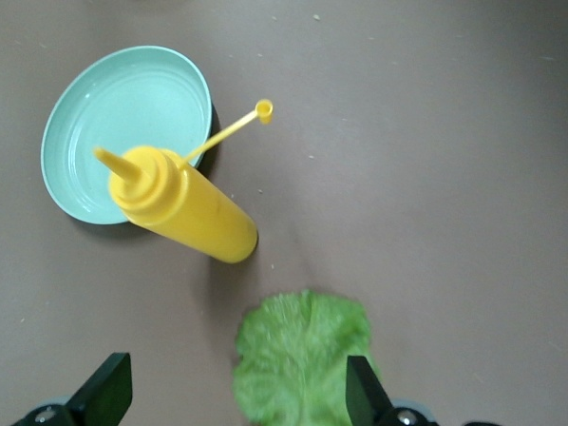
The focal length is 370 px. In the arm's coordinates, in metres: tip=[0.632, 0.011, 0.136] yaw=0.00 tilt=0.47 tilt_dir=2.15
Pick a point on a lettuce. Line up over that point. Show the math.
Lettuce: at (296, 341)
Going straight down, the gripper lands at: (292, 351)
Error right in the picture ≈ 0.003 m
Error up in the picture ≈ 0.007 m
Picture right, in the arm's axes = (cos(yaw), sin(yaw)) = (cos(0.00), sin(0.00)) = (1.000, 0.000)
Picture up, in the arm's axes = (-sin(yaw), cos(yaw)) = (0.000, 1.000)
Move = error right * picture right + error up * picture up = 0.003 * (1.000, 0.000) + 0.007 * (0.000, 1.000) = (0.003, 0.007) m
Target = tip + move = (0.632, 0.011) + (0.003, 0.007) = (0.635, 0.018) m
Distance to move = sqrt(0.003^2 + 0.007^2) = 0.008 m
Lined up before moving (within 0.02 m)? 0.008 < 0.02, so yes
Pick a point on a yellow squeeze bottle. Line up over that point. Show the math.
Yellow squeeze bottle: at (161, 194)
Going straight down, the gripper lands at: (292, 351)
Error right in the picture ≈ -0.041 m
Error up in the picture ≈ 0.082 m
Picture right, in the arm's axes = (cos(yaw), sin(yaw)) = (cos(0.00), sin(0.00)) = (1.000, 0.000)
Picture up, in the arm's axes = (-sin(yaw), cos(yaw)) = (0.000, 1.000)
Move = error right * picture right + error up * picture up = -0.041 * (1.000, 0.000) + 0.082 * (0.000, 1.000) = (-0.041, 0.082) m
Target = tip + move = (0.632, 0.011) + (-0.041, 0.082) = (0.591, 0.093) m
Distance to move = sqrt((-0.041)^2 + 0.082^2) = 0.092 m
Lined up before moving (within 0.02 m)? 0.092 >= 0.02, so no
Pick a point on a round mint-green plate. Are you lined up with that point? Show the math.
Round mint-green plate: at (141, 95)
Going straight down, the gripper lands at: (292, 351)
Error right in the picture ≈ -0.164 m
Error up in the picture ≈ 0.264 m
Picture right, in the arm's axes = (cos(yaw), sin(yaw)) = (cos(0.00), sin(0.00)) = (1.000, 0.000)
Picture up, in the arm's axes = (-sin(yaw), cos(yaw)) = (0.000, 1.000)
Move = error right * picture right + error up * picture up = -0.164 * (1.000, 0.000) + 0.264 * (0.000, 1.000) = (-0.164, 0.264) m
Target = tip + move = (0.632, 0.011) + (-0.164, 0.264) = (0.468, 0.275) m
Distance to move = sqrt((-0.164)^2 + 0.264^2) = 0.311 m
Lined up (within 0.02 m)? 0.311 >= 0.02, so no
